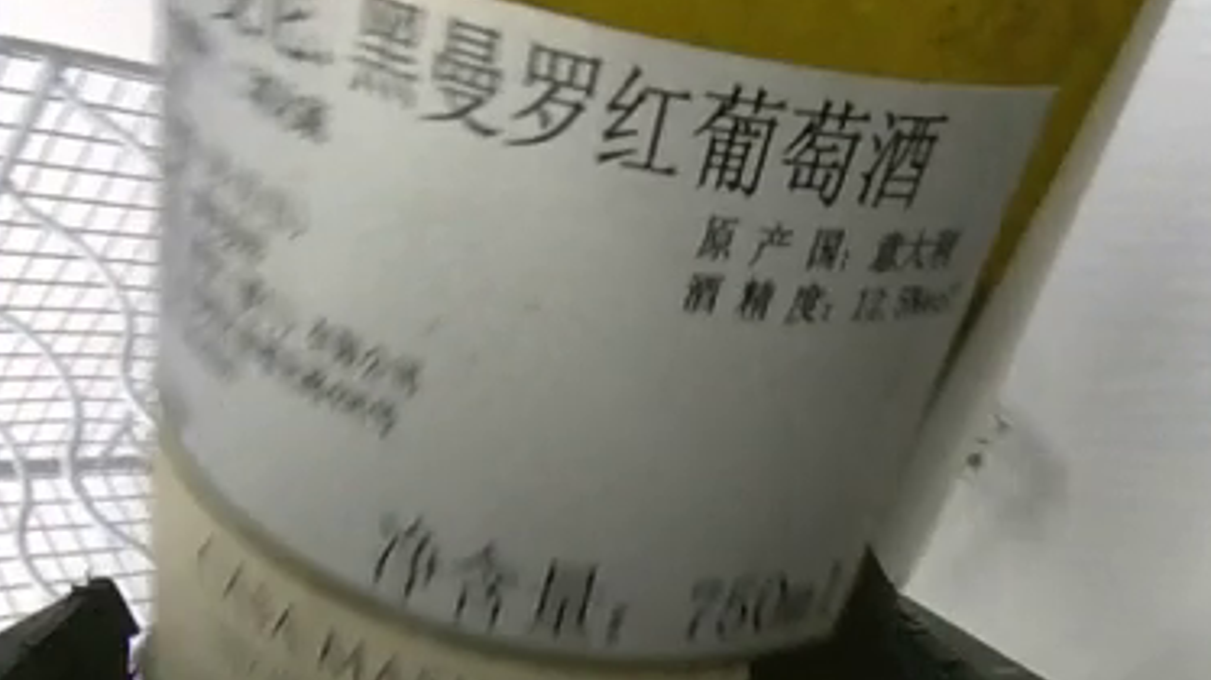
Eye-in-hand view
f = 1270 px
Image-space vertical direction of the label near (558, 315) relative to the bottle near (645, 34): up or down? down
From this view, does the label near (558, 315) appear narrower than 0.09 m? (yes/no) yes
